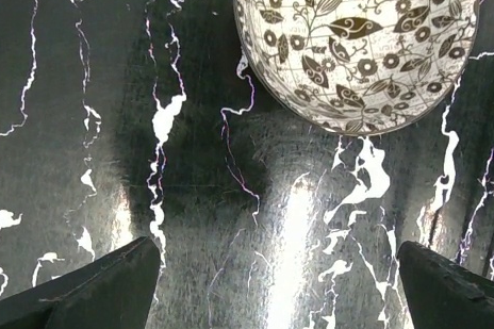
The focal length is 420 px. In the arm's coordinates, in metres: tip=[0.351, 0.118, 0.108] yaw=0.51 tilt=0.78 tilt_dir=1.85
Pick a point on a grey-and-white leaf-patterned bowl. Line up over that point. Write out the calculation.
Grey-and-white leaf-patterned bowl: at (356, 25)
Going straight down, the gripper lands at: (244, 208)
Gap right in the picture ≈ 0.059 m
Gap up in the picture ≈ 0.104 m
Picture right, in the arm's axes = (cos(yaw), sin(yaw)) = (cos(0.51), sin(0.51)) = (0.873, 0.488)
Picture up, in the arm's axes = (-sin(yaw), cos(yaw)) = (-0.488, 0.873)
Move = gap right × picture right + gap up × picture up = 0.059 × (0.873, 0.488) + 0.104 × (-0.488, 0.873) = (0.001, 0.120) m
New position = tip + move = (0.351, 0.118) + (0.001, 0.120) = (0.352, 0.238) m
Distance to move = √(0.001² + 0.120²) = 0.120 m
Lined up to begin with (within 0.02 m)? 0.120 ≥ 0.02, so no
